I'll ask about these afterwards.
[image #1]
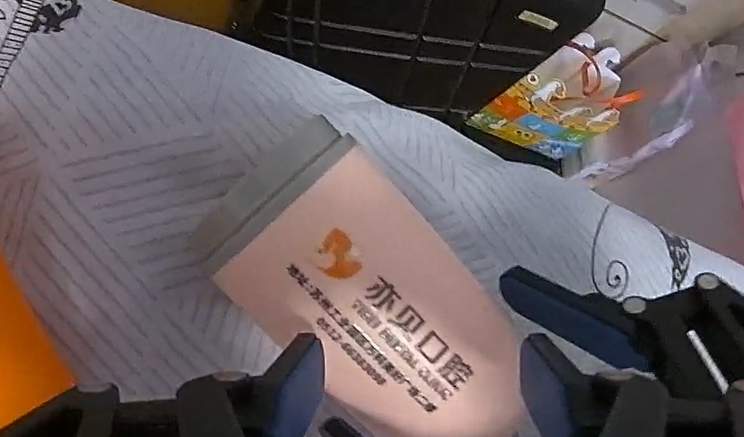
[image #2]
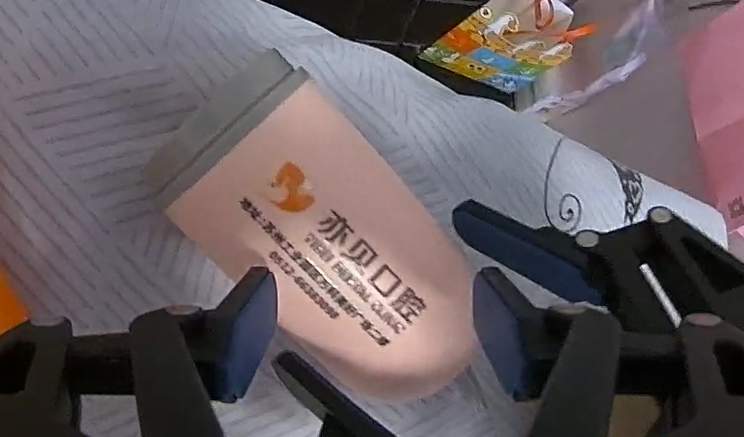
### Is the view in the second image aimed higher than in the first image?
no

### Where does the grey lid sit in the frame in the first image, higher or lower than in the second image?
lower

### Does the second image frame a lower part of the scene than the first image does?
yes

